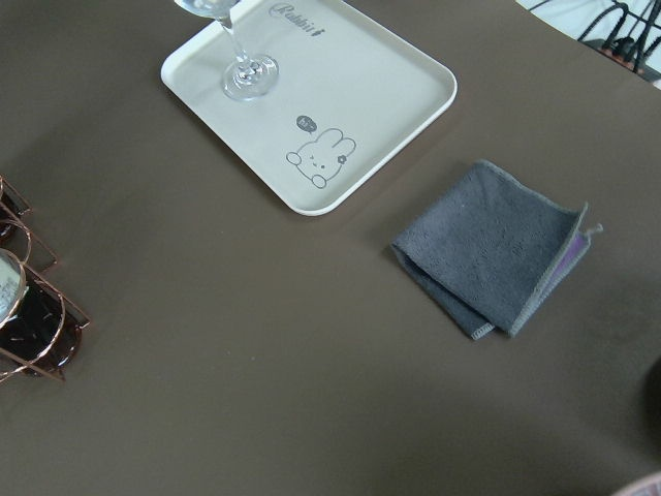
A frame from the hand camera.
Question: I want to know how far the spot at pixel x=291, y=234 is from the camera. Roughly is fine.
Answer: In camera coordinates, the spot at pixel x=291, y=234 has a depth of 47 cm.

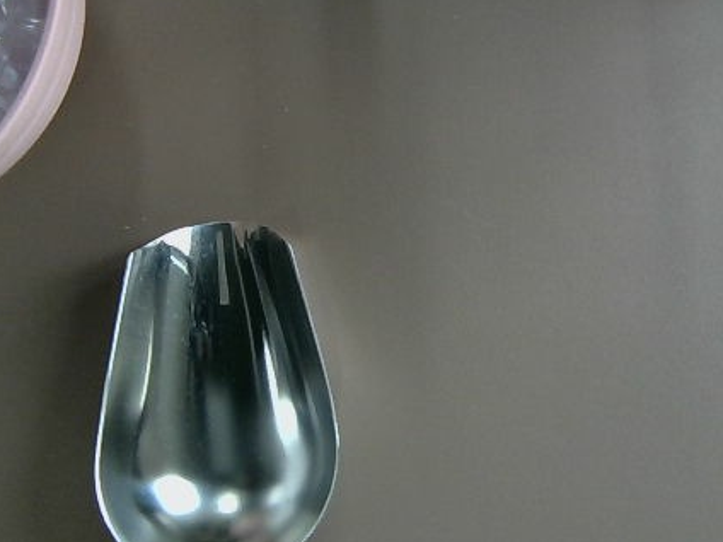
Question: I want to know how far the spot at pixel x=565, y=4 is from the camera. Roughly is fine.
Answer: In camera coordinates, the spot at pixel x=565, y=4 has a depth of 35 cm.

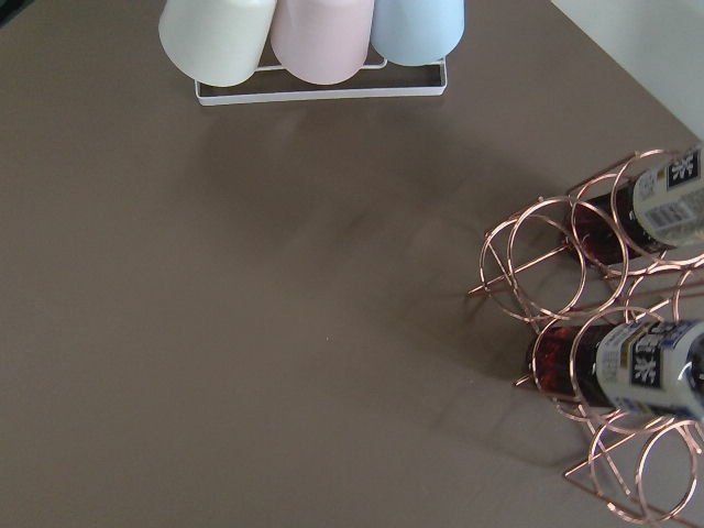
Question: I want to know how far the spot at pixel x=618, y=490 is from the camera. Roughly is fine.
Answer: In camera coordinates, the spot at pixel x=618, y=490 has a depth of 45 cm.

